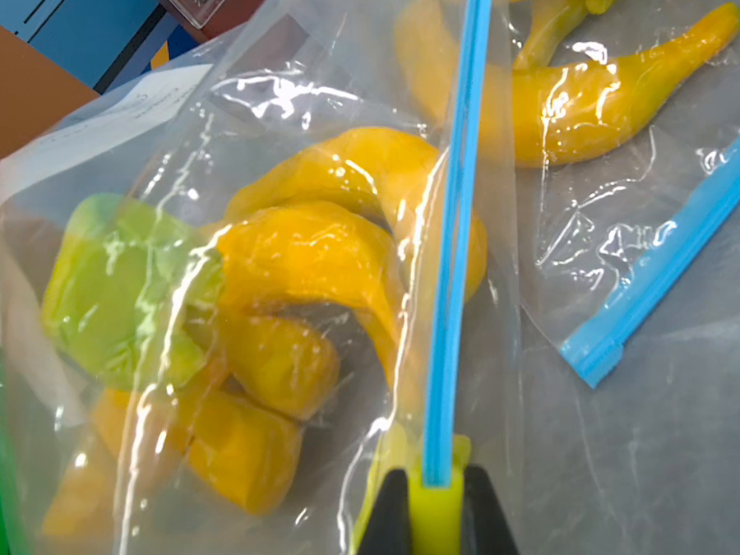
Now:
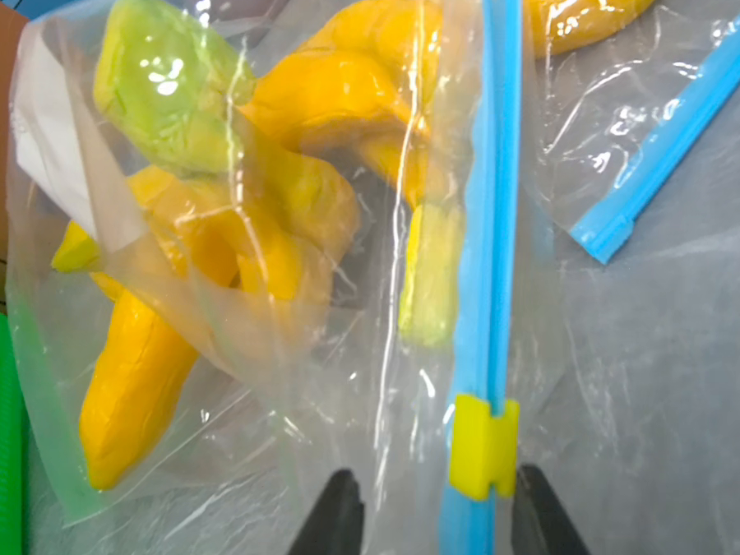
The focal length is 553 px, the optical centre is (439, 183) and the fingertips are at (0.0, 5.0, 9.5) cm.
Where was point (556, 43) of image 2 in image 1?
[552, 156]
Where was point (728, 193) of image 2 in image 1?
[732, 281]
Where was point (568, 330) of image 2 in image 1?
[576, 406]
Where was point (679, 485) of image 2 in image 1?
out of view
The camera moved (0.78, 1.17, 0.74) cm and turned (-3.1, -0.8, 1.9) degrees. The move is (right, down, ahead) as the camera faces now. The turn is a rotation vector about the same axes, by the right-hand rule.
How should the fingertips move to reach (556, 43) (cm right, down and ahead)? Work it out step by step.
Match in image 1: (552, 156)
Lens distortion: small, but non-square pixels can throw off triangulation
Depth by eye ≈ 19.6 cm
Right of the camera ≈ 4.1 cm
Down from the camera ≈ -4.6 cm
From the fingertips = (right, down, depth) − fingertips = (4.1, -4.6, 19.6) − (0.0, 5.0, 9.5) = (4.1, -9.6, 10.1) cm
Between the fingers? no
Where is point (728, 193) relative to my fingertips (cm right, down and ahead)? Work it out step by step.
Match in image 1: (732, 281)
Lens distortion: small, but non-square pixels can throw off triangulation
Depth by eye ≈ 14.3 cm
Right of the camera = (x − centre x) × depth ÷ focal length = (728 − 439) × 14.3 ÷ 553 = 7.5 cm
Down from the camera = (y − centre y) × depth ÷ focal length = (193 − 183) × 14.3 ÷ 553 = 0.3 cm
From the fingertips = (right, down, depth) − fingertips = (7.5, 0.3, 14.3) − (0.0, 5.0, 9.5) = (7.5, -4.7, 4.8) cm
Between the fingers? no
